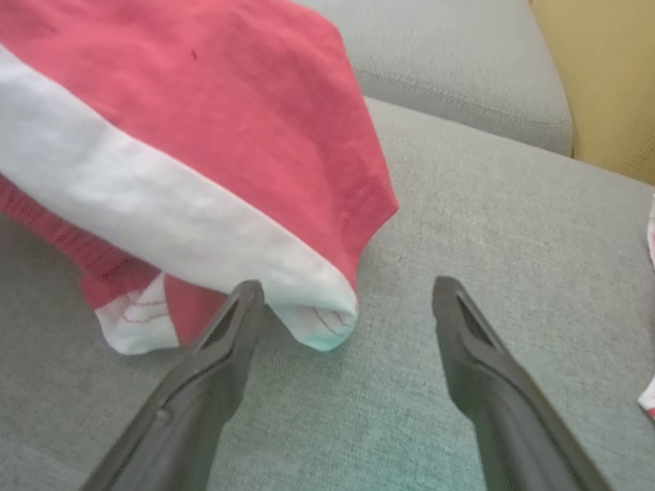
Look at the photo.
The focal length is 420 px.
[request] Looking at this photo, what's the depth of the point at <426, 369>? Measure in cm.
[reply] Approximately 15.6 centimetres.
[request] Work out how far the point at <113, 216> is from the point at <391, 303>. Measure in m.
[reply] 0.109 metres
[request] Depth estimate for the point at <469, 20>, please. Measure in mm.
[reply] Roughly 665 millimetres from the viewpoint.
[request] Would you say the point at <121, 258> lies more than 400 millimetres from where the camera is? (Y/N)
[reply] N
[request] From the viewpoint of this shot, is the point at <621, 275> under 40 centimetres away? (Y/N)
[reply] Y
